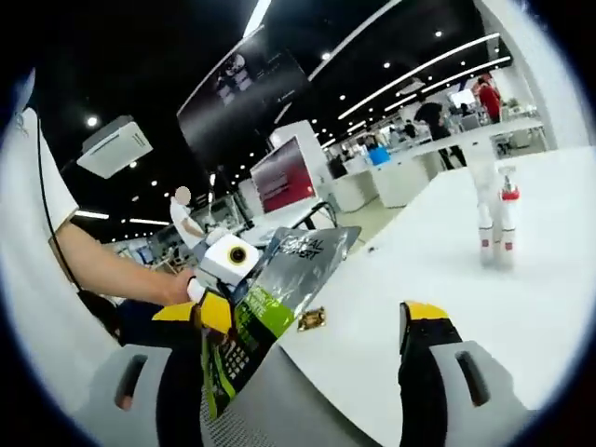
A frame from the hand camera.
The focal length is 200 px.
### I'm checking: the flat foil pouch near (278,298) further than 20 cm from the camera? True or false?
false

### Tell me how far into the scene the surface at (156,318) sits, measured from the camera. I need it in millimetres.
~74 mm

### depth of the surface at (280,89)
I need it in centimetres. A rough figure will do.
~53 cm

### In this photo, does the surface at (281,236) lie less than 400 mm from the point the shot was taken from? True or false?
true

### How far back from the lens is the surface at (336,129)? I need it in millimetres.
~4833 mm

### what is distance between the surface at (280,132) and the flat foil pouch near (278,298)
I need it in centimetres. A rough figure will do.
~496 cm

